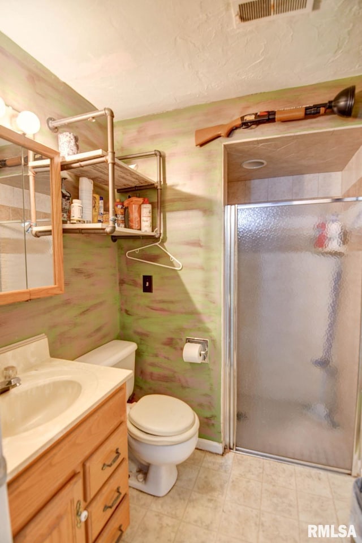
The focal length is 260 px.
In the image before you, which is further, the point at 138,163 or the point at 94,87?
the point at 138,163

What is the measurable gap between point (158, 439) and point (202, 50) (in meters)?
1.90

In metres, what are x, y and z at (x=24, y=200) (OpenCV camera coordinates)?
(-0.69, -0.31, 1.15)

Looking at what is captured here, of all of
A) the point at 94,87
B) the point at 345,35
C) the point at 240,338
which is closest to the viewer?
the point at 345,35

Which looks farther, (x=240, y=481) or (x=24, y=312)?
(x=240, y=481)

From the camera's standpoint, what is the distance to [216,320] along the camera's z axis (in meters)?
1.71

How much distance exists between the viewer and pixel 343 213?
4.97 ft

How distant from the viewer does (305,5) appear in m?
0.98

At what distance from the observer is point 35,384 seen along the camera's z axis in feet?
3.48

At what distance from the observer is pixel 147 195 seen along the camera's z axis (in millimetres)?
1829

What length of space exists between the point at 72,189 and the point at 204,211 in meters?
0.80

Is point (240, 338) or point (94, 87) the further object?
point (240, 338)

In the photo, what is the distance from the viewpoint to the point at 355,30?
1099 mm

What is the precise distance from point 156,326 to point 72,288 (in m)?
0.66

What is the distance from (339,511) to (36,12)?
269cm

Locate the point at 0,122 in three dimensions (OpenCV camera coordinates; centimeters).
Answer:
(-75, -62, 108)

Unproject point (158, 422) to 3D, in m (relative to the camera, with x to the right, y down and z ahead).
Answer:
(-0.12, 0.80, 1.37)

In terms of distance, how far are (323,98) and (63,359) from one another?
205 cm

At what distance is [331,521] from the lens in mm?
1308

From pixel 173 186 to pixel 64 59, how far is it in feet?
2.76

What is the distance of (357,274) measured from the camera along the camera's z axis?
152 cm

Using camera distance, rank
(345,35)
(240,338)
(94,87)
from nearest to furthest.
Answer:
(345,35)
(94,87)
(240,338)

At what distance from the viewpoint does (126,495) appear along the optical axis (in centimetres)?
119
